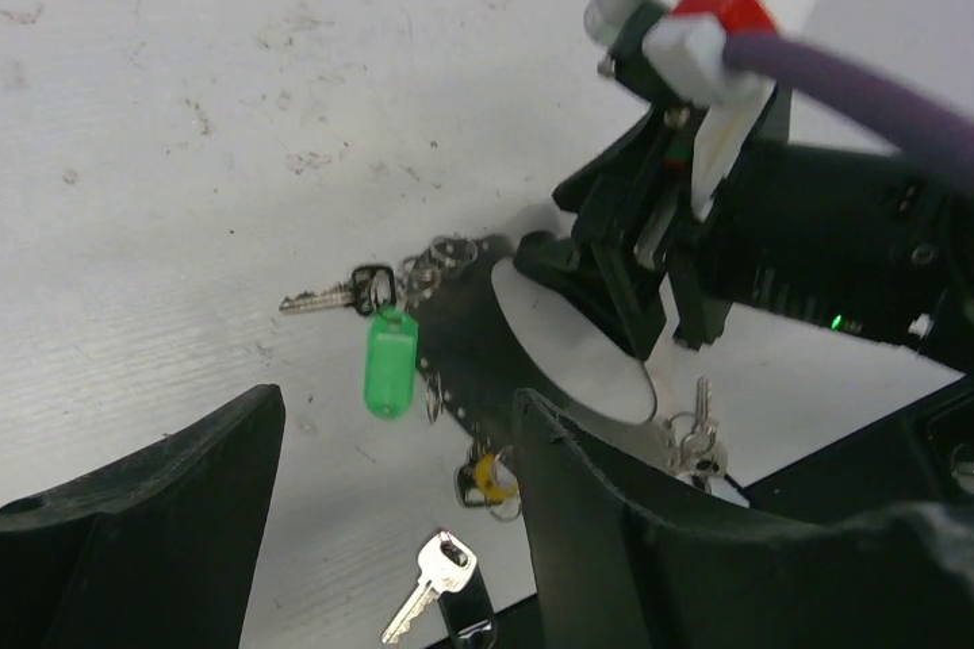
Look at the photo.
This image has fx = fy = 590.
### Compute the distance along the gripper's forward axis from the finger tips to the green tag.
0.085 metres

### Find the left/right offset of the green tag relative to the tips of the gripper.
left: 0.006 metres

